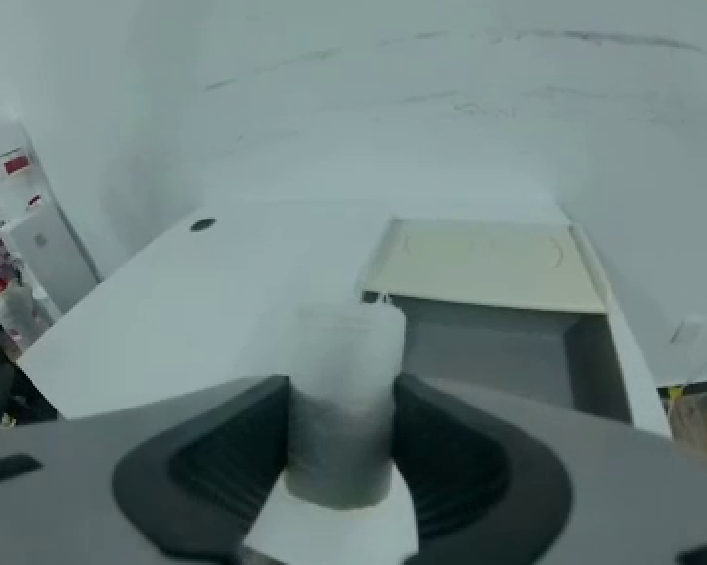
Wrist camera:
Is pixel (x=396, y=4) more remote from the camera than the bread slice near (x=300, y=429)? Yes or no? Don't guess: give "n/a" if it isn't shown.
n/a
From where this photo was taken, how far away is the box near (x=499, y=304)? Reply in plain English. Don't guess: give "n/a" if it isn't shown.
The depth is 0.248 metres.
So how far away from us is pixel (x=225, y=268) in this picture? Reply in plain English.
Roughly 0.474 metres from the viewpoint.
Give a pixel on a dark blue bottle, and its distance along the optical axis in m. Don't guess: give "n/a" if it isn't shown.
n/a
